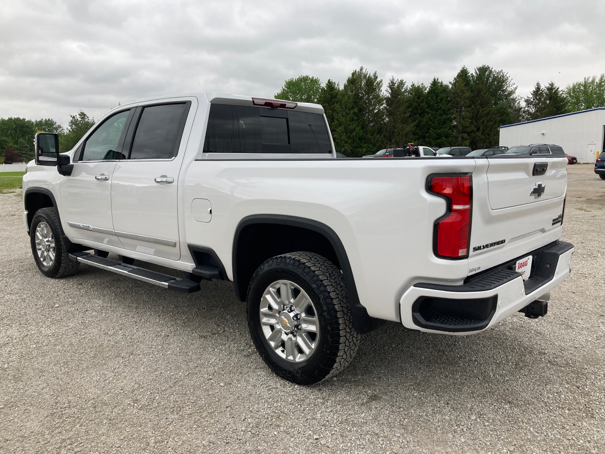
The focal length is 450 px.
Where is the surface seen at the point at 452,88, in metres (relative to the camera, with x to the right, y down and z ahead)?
(21.58, -19.84, 64.69)

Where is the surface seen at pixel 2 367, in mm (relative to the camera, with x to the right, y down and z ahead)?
(-2216, 1033, 3324)

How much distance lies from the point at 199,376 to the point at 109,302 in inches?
80.7

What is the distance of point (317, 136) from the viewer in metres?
4.75

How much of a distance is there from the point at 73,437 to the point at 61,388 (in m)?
0.62

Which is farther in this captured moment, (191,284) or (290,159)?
(191,284)

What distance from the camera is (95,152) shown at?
4688 millimetres

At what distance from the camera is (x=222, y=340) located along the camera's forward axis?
12.4 ft

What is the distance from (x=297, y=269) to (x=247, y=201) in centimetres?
63

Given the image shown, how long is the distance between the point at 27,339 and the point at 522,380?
3.88 meters

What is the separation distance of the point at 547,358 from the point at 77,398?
3325 millimetres

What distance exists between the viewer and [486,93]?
61.2m

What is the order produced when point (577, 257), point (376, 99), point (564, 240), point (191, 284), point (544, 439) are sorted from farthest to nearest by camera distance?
1. point (376, 99)
2. point (564, 240)
3. point (577, 257)
4. point (191, 284)
5. point (544, 439)

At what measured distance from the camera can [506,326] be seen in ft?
13.2

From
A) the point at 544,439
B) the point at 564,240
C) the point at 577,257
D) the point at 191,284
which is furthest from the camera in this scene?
the point at 564,240

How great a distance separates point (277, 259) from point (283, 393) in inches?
34.4

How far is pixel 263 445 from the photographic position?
2426mm

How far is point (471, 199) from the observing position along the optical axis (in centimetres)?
235

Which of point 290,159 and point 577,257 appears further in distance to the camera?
point 577,257

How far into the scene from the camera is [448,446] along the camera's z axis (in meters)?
2.39

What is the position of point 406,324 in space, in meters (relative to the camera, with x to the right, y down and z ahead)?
(0.57, 0.53, 2.47)

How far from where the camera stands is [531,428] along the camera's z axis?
8.32ft

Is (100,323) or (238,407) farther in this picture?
(100,323)
